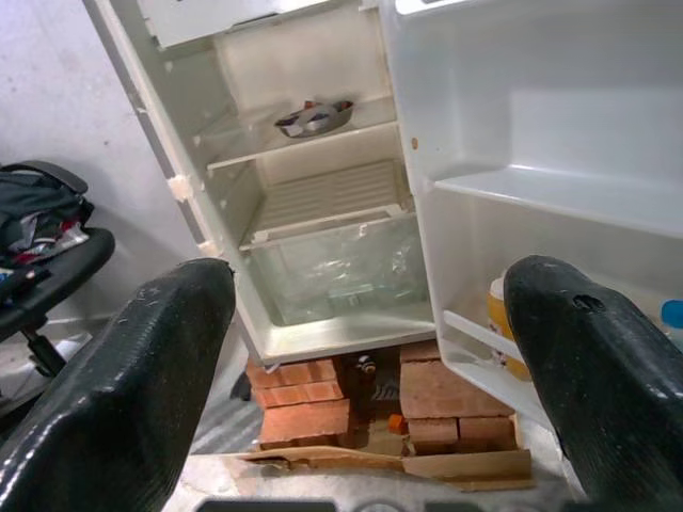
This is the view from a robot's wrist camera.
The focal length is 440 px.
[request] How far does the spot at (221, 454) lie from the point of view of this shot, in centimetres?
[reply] 102.5 cm
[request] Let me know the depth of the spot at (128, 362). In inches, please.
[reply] 2.4 in
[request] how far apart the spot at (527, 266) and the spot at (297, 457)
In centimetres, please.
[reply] 95.1 cm
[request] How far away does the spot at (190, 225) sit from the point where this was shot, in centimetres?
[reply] 76.8 cm
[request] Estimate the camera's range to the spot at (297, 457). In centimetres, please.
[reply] 93.1 cm
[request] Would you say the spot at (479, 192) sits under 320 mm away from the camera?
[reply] no
